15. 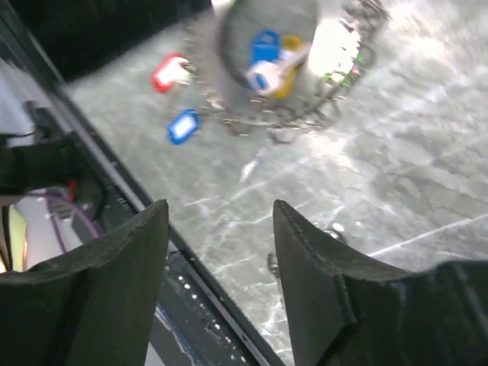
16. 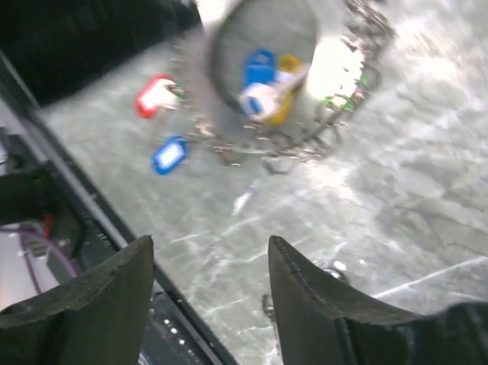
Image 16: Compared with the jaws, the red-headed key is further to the left in the image.
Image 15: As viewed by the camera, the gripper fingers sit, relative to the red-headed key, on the right.
